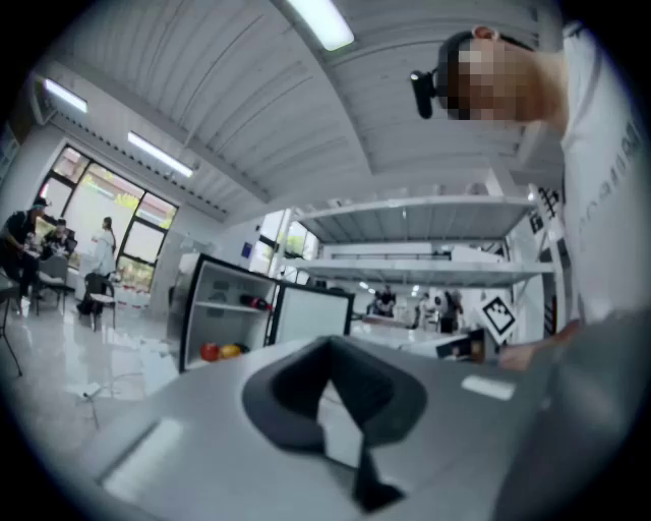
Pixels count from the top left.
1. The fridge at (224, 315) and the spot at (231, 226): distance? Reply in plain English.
Best guess: 365 cm.
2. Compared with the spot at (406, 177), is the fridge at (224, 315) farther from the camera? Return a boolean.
False
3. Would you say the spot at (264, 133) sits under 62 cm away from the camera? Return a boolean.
False
